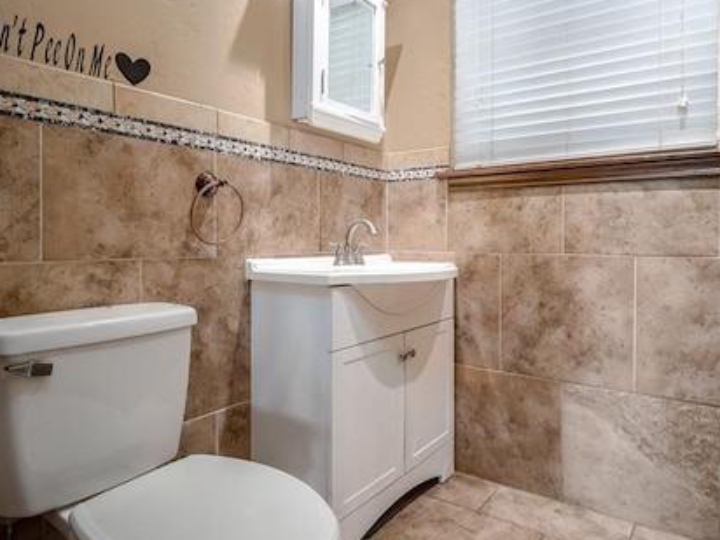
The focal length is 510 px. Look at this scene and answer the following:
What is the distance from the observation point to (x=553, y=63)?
193 cm

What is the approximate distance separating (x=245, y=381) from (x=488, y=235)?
3.53 ft

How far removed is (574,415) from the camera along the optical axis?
1.85 m

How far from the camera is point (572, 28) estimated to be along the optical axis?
1.88 m

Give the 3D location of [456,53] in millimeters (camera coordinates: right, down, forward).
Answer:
(403, -900, 2149)

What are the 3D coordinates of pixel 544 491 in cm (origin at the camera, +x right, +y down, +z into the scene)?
(69, 83, 192)

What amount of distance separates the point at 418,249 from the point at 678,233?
0.95 metres

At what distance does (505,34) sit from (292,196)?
1070 mm

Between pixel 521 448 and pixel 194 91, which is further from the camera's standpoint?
pixel 521 448

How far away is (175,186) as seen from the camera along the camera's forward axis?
56.5 inches

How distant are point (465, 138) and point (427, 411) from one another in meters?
1.11

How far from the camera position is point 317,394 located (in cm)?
145

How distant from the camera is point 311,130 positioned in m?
1.89

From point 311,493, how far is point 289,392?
50 centimetres

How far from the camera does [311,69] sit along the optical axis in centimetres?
176

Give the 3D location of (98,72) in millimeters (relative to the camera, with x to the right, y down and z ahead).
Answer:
(-649, -490, 1281)

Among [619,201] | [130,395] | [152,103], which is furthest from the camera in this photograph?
[619,201]

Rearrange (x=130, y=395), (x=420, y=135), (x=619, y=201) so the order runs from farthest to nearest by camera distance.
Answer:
(x=420, y=135) → (x=619, y=201) → (x=130, y=395)

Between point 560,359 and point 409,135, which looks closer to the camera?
point 560,359

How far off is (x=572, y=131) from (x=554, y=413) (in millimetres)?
1036

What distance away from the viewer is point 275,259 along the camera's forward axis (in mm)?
1736

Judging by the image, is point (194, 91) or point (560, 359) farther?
point (560, 359)

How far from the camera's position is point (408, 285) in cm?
168
